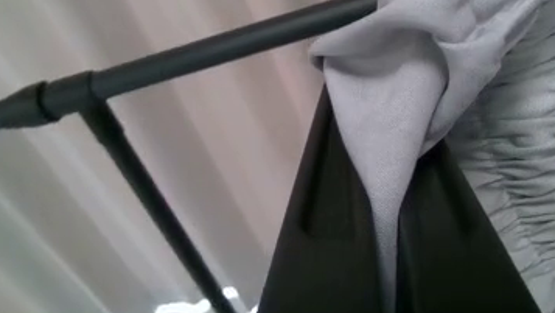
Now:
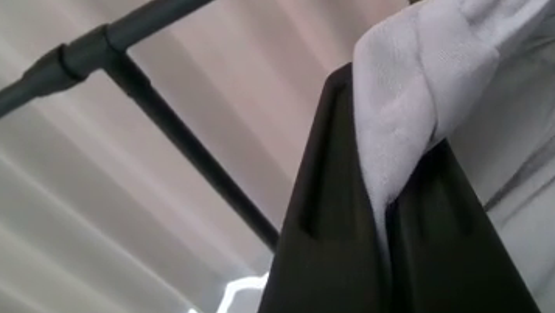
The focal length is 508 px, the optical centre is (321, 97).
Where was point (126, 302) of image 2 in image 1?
[51, 310]
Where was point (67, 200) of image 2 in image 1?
[11, 197]
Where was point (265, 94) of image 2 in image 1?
[234, 127]
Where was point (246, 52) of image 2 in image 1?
[223, 84]
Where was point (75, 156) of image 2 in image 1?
[29, 155]
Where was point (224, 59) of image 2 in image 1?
[200, 87]
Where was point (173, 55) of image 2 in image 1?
hidden
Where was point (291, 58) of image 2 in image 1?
[266, 98]
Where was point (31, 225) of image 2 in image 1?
out of view
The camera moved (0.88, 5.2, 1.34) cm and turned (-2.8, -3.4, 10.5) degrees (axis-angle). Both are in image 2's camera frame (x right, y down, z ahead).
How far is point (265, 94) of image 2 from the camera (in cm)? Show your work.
Same point in image 1: (234, 127)
Lens distortion: small
With the camera's turn undone = (234, 127) rotated by (2.8, 3.4, -10.5) degrees = (269, 115)
Disparity in y = 115 − 94 = 21 px
Pixels from centre = 115 − 97 = 18 px
Depth = (focal length × move down − pixels from centre × move ahead) ÷ disparity = (508 × 5.2 − 18 × 1.34) ÷ 21 = (2641.6 − 24.12) ÷ 21 = 2617.48 ÷ 21 = 124.6 cm
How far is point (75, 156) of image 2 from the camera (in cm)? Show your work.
Same point in image 1: (29, 155)
Lens distortion: small
With the camera's turn undone = (29, 155) rotated by (2.8, 3.4, -10.5) degrees = (82, 176)
Disparity in y = 176 − 156 = 20 px
Pixels from centre = 176 − 97 = 79 px
Depth = (focal length × move down − pixels from centre × move ahead) ÷ disparity = (508 × 5.2 − 79 × 1.34) ÷ 20 = (2641.6 − 105.86) ÷ 20 = 2535.74 ÷ 20 = 126.8 cm
